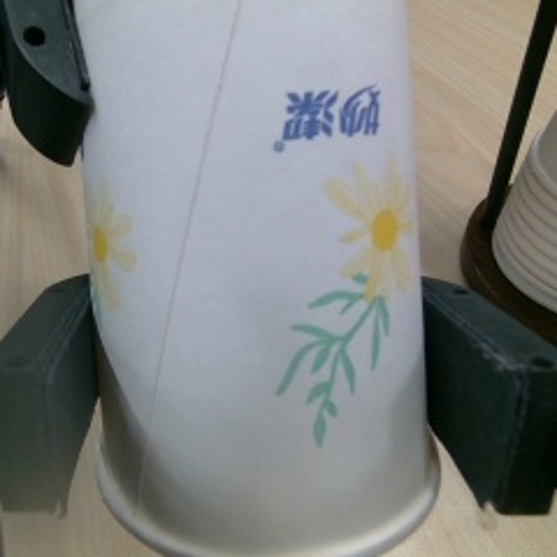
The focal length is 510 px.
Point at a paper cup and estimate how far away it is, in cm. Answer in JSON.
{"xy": [268, 458], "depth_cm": 6.2}
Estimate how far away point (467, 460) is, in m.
0.071
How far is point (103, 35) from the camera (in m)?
0.061
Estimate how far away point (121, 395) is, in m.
0.071
